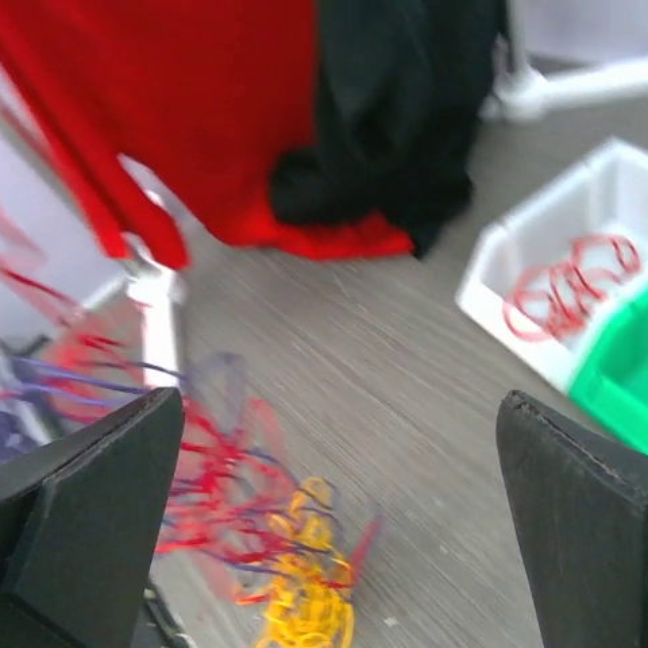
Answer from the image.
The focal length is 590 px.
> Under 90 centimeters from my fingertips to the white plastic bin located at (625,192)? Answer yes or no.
yes
